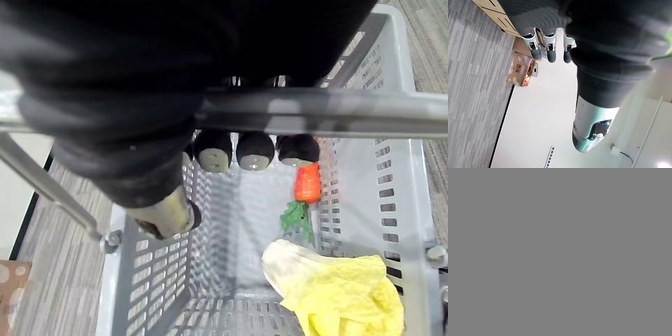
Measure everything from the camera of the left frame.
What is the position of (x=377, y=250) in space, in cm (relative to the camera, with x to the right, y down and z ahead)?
(15.9, 7.5, 21.0)

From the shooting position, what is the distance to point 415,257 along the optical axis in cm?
16.6

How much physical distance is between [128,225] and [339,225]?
0.890ft

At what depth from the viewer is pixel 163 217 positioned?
3.32 inches

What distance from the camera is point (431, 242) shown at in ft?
0.531

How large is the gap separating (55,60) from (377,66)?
27.6 centimetres

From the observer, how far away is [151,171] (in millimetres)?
63

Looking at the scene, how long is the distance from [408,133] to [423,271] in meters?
0.150

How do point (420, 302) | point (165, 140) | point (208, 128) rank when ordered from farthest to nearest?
point (420, 302) > point (208, 128) > point (165, 140)

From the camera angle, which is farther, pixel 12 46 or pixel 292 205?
pixel 292 205

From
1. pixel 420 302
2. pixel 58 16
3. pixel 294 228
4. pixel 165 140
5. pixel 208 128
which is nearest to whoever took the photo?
pixel 58 16

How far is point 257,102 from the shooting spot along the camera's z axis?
7.4 cm

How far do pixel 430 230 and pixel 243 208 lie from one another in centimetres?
25.3

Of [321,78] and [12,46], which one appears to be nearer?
[12,46]

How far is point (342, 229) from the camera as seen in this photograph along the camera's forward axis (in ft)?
0.933

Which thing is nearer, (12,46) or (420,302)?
(12,46)

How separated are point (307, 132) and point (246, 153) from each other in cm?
2.6

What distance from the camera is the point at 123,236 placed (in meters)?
0.177

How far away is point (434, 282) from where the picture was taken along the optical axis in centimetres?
15.4

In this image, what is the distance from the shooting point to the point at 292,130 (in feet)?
0.260

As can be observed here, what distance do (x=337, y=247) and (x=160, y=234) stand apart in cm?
28.7

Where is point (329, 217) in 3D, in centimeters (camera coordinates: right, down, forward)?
(16.8, 6.3, 32.0)

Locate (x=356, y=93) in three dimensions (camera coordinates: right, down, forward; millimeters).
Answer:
(47, -28, 72)
